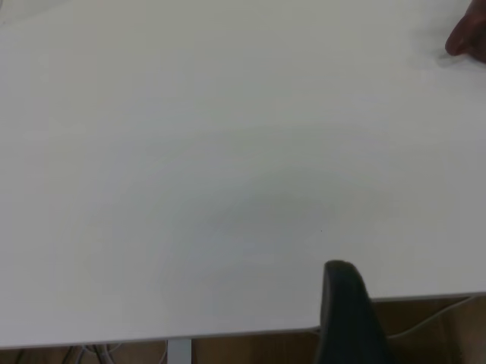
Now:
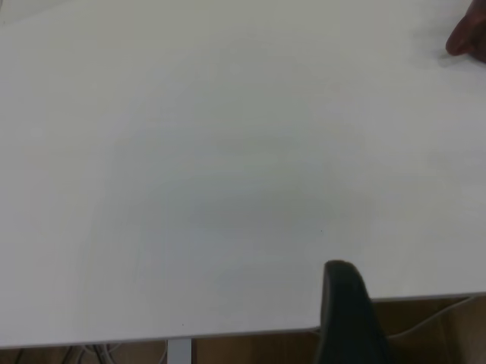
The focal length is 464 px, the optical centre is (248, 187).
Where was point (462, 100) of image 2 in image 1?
[461, 100]
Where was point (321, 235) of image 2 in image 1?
[320, 235]
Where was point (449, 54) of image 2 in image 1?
[448, 54]
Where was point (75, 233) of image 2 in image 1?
[75, 234]
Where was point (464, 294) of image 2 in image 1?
[463, 294]
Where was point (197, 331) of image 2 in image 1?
[197, 331]
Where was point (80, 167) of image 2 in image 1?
[80, 168]
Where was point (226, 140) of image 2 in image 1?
[226, 141]
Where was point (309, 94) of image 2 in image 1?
[308, 94]
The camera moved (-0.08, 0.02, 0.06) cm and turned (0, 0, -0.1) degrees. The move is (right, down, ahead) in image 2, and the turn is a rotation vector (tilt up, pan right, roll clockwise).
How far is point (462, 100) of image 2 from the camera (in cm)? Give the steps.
In image 1: (461, 100)
Lens distortion: small
Corrected for the turn = (461, 100) rotated by (0, 0, 0.1) degrees = (461, 100)
Shift in x = 461 - 462 = -1 px, too small to triangulate
Depth ≈ 54.6 cm
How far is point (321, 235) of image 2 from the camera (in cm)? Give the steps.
In image 1: (320, 235)
Lens distortion: small
Corrected for the turn = (320, 235) rotated by (0, 0, 0.1) degrees = (320, 235)
Shift in x = 320 - 321 = -1 px, too small to triangulate
Depth ≈ 48.4 cm
